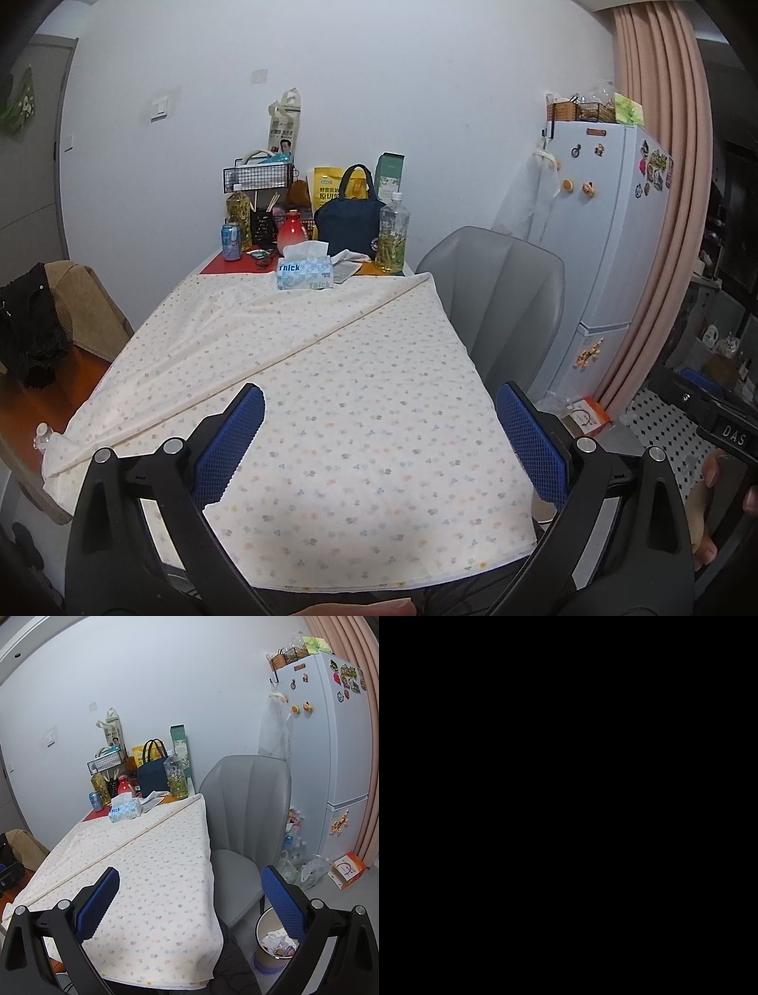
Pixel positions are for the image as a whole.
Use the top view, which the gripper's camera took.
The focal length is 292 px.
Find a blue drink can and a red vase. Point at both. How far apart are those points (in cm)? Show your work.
Blue drink can: pixel (232, 242), depth ≈ 81.1 cm
Red vase: pixel (292, 232), depth ≈ 84.8 cm
Offset across the image ≈ 19.1 cm
Depth offset = 84.8 − 81.1 = 3.7 cm
Distance = √(offset across the image² + depth offset²) = √(19.1² + 3.7²) = 19.5 cm
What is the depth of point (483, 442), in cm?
35.1
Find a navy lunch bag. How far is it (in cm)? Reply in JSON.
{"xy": [349, 221], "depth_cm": 85.9}
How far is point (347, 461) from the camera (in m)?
0.316
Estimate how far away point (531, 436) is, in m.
0.078
